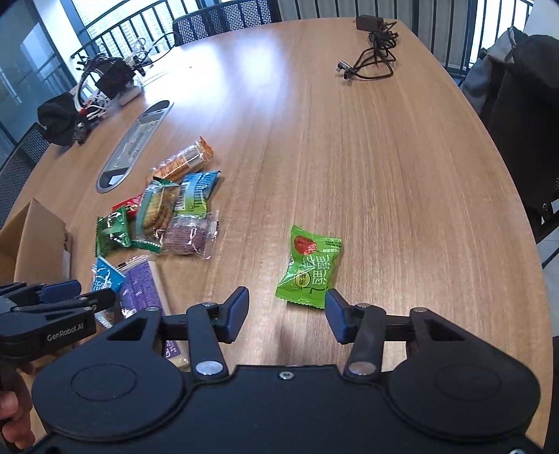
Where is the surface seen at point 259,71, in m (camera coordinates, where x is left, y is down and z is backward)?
(0.053, -0.317, -0.448)

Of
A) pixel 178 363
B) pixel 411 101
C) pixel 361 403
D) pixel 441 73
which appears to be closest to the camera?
pixel 361 403

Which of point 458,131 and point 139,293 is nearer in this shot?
point 139,293

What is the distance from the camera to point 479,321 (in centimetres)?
17.0

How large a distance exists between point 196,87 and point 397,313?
0.539 meters

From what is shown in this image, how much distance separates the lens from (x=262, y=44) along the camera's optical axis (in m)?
0.540

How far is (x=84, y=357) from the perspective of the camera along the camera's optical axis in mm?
48

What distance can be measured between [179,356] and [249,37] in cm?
78.8

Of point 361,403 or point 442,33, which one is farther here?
point 442,33

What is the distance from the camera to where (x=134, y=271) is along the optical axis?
22.9 centimetres

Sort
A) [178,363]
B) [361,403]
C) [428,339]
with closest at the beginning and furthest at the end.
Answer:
[361,403] → [428,339] → [178,363]

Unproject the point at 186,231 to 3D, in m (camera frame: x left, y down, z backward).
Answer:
(0.098, 0.000, -0.244)

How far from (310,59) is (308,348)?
1.667ft

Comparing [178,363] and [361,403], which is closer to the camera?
[361,403]

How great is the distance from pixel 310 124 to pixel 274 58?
27.6 cm

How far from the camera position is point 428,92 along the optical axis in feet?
1.109

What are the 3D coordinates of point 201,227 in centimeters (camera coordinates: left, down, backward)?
(8.3, -0.4, -24.7)

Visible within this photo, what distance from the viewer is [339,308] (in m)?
0.104

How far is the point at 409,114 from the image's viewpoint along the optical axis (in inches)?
12.31

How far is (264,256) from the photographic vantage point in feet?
0.791

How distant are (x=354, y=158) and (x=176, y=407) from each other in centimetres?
28.9

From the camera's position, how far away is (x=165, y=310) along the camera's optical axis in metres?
0.211

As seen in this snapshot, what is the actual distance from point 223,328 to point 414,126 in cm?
33.6
